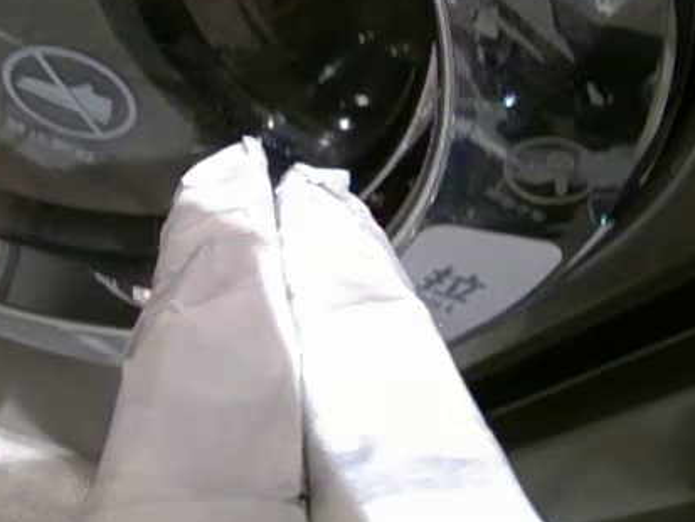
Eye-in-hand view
Question: Which is at a greater distance from the camera, the spot at pixel x=638, y=369 or the spot at pixel x=534, y=145? Use a full sentence.
Answer: Of the spot at pixel x=638, y=369 and the spot at pixel x=534, y=145, the one farther from the camera is the spot at pixel x=638, y=369.

Question: Distance of the spot at pixel x=118, y=246 from camera < 20 centimeters? Answer yes or no.
Answer: No

Question: depth check: the spot at pixel x=2, y=273 beyond the spot at pixel x=465, y=276? Answer yes or no.
Answer: Yes

Question: the depth at the spot at pixel x=645, y=209? Answer in cm. Tell me briefly.
Answer: The spot at pixel x=645, y=209 sits 39.6 centimeters from the camera.

Question: The spot at pixel x=583, y=122 is how far from the camera? Answer in cm. Use a full sentence.
Answer: In camera coordinates, the spot at pixel x=583, y=122 has a depth of 35.1 centimeters.

